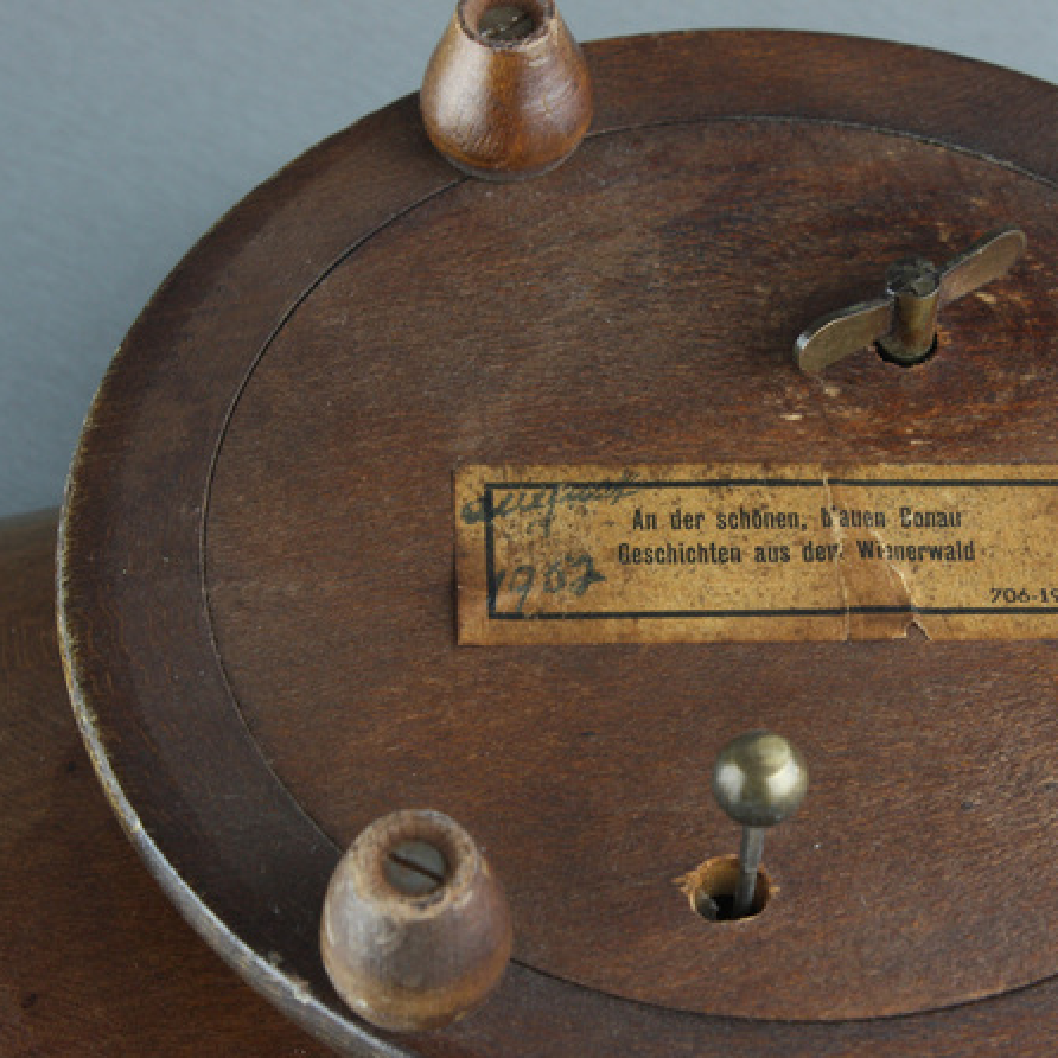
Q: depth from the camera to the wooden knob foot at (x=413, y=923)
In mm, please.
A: It's about 346 mm away.
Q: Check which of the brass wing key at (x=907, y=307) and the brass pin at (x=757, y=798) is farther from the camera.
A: The brass wing key is more distant.
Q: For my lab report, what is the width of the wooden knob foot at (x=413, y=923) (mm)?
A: Around 22 mm, I'd say.
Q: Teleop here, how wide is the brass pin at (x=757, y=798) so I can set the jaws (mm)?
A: Something like 9 mm.
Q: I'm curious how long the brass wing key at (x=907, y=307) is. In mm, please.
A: That's around 31 mm.
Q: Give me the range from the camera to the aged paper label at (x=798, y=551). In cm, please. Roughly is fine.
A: Close to 40 cm.
